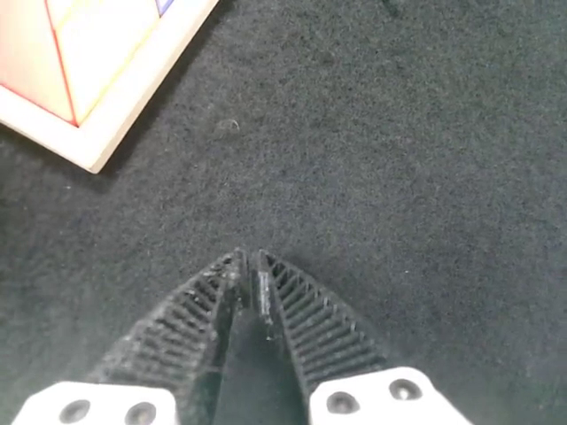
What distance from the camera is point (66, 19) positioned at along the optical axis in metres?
0.140

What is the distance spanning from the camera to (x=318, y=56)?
168mm

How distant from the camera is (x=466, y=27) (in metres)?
0.188

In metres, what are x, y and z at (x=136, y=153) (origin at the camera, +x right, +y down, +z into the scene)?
(-0.051, -0.018, 0.145)

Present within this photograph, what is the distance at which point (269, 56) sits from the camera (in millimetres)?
164

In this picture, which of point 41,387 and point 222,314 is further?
point 41,387

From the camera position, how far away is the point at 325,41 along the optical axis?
0.559 feet

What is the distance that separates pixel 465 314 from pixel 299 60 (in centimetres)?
12.4

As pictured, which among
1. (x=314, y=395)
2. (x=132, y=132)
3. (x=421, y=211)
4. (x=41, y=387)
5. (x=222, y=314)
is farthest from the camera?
(x=421, y=211)

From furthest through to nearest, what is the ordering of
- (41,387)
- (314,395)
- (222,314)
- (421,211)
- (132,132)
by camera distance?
(421,211), (132,132), (41,387), (222,314), (314,395)

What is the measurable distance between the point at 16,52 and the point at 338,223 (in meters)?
0.128

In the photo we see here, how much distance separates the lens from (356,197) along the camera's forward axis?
0.531ft

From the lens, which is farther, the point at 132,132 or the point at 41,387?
the point at 132,132

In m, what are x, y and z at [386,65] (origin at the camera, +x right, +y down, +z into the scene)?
(0.047, -0.060, 0.175)

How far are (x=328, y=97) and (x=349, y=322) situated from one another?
0.100 m

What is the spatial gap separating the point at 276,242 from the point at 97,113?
7.7 cm

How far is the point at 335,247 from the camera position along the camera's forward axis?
0.513 feet

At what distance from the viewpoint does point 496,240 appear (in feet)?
0.568

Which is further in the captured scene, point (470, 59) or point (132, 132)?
point (470, 59)

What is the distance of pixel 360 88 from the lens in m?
0.170

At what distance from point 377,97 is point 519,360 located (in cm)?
12.4

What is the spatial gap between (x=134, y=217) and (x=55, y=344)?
1.84 inches

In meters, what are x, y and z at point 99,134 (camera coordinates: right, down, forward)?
(-0.061, -0.024, 0.137)
